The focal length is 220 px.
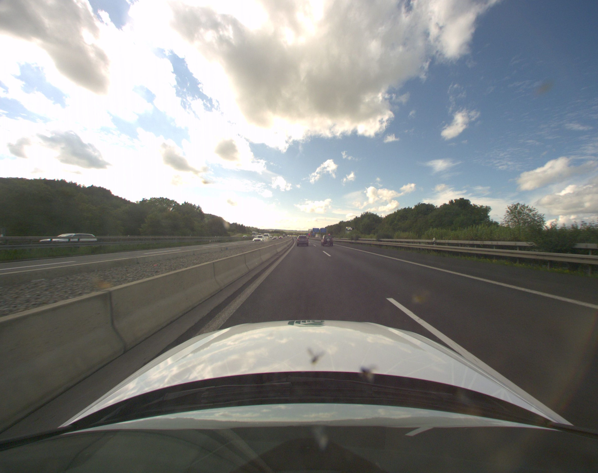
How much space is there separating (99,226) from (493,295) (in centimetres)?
6133

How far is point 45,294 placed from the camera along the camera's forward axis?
3.49 m

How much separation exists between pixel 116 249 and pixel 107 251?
0.87 metres

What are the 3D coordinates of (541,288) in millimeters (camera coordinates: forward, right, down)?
(5990, 6380, 1416)

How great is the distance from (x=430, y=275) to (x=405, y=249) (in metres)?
15.9

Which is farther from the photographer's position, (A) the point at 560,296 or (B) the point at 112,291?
(A) the point at 560,296

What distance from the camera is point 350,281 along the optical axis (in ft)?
24.7

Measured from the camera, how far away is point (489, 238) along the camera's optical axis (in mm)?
12805

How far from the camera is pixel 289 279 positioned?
318 inches

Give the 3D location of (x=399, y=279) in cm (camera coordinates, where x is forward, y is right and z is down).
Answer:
(765, 330, 150)

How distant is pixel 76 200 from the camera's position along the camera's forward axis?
132 ft

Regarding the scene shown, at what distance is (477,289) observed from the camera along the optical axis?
6024 mm

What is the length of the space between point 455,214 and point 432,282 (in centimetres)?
6229

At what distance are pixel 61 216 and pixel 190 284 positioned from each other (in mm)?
50589

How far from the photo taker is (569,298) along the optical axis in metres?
5.09

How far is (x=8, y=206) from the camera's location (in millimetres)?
32943

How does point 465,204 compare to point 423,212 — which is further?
point 423,212

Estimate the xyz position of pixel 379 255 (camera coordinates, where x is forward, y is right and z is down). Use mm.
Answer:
(16967, 5759, 1511)

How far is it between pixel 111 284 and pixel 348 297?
5055mm

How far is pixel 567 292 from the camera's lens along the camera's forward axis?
18.4 ft

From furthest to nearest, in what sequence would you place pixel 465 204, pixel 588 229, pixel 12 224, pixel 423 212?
pixel 423 212 → pixel 465 204 → pixel 12 224 → pixel 588 229

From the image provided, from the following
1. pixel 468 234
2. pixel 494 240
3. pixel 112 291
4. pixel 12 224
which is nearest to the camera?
pixel 112 291

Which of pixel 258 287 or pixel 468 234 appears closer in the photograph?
pixel 258 287
